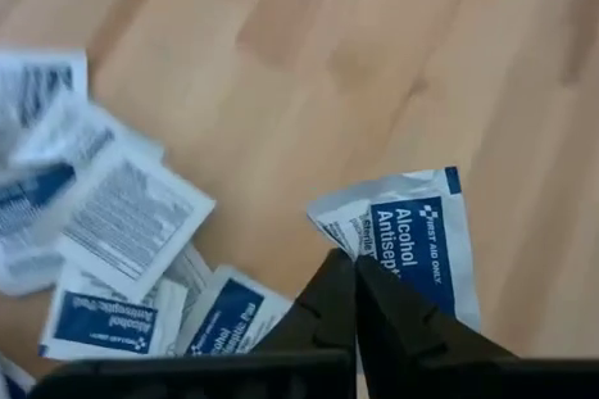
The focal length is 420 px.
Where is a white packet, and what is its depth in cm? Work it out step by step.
Pixel: (101, 327)
Opposite edges: (50, 309), (177, 330)
Size in the image = √((177 − 50)² + (330 − 309)²) = 129 px
True size ≈ 4.8 cm
Depth = focal length × true size / size in the image = 420 × 4.8 / 129 = 15.6 cm
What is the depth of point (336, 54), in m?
0.206
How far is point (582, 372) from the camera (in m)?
0.036
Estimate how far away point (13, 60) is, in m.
0.172
